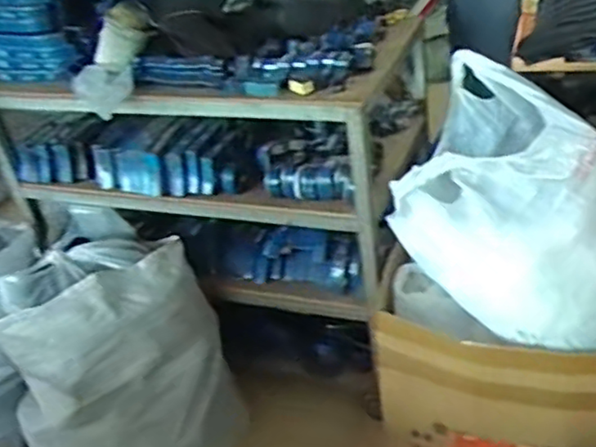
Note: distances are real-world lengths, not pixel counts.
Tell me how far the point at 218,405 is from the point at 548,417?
80.7 centimetres

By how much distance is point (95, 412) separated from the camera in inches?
62.99

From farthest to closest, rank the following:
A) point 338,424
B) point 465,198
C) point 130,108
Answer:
1. point 338,424
2. point 130,108
3. point 465,198

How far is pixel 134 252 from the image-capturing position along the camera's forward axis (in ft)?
5.47

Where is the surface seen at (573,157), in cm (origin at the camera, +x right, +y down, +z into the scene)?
(54.7, -13.1, 126.6)

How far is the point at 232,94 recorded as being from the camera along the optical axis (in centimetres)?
149.5

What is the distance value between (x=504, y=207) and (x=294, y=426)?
32.96 inches

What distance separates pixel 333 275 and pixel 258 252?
22.6cm

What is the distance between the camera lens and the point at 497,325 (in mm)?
1406

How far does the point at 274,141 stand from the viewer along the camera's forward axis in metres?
1.72

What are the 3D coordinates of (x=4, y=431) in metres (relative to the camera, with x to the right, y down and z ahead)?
(-0.755, 0.537, 1.763)

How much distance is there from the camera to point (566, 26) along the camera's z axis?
4.659 ft

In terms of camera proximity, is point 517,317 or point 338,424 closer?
point 517,317

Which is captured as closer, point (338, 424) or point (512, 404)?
point (512, 404)

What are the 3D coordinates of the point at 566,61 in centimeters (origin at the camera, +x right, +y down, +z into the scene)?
(60.1, -36.2, 141.8)

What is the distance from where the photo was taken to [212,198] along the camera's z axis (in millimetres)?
1673

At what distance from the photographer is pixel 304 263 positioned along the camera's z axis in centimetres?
179.0

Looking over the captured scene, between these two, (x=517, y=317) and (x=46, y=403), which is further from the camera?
(x=46, y=403)

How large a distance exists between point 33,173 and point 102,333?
0.44 metres

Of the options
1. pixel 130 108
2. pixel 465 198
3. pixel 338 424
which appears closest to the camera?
pixel 465 198

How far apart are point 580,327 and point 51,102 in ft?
4.25

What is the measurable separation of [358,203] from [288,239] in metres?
0.28

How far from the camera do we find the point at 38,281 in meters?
1.56
